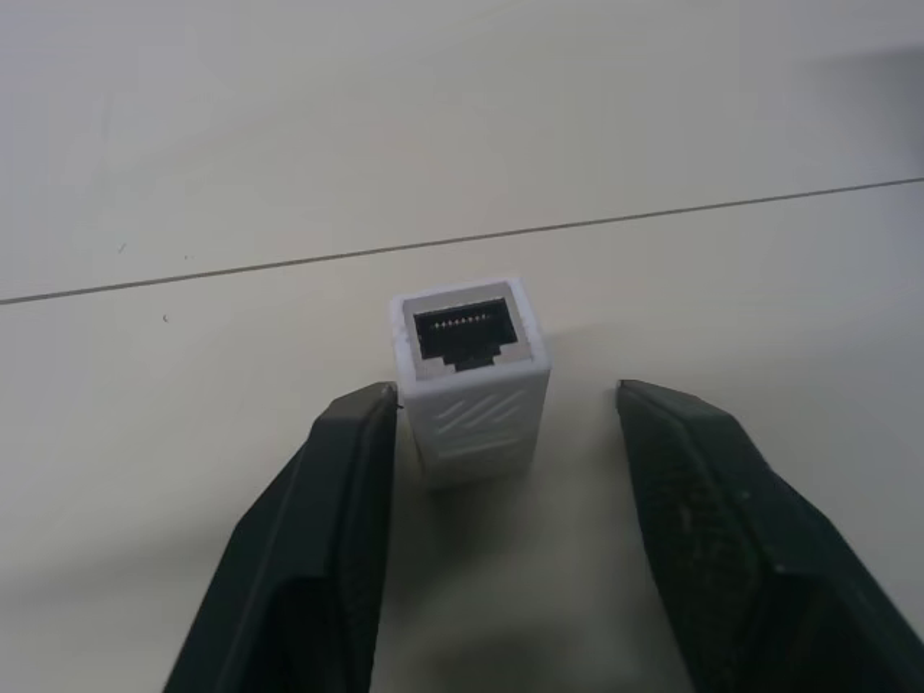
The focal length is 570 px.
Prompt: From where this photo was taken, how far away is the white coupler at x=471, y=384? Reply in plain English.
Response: The white coupler at x=471, y=384 sits 0.08m from the camera.

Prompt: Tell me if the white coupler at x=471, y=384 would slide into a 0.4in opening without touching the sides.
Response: no

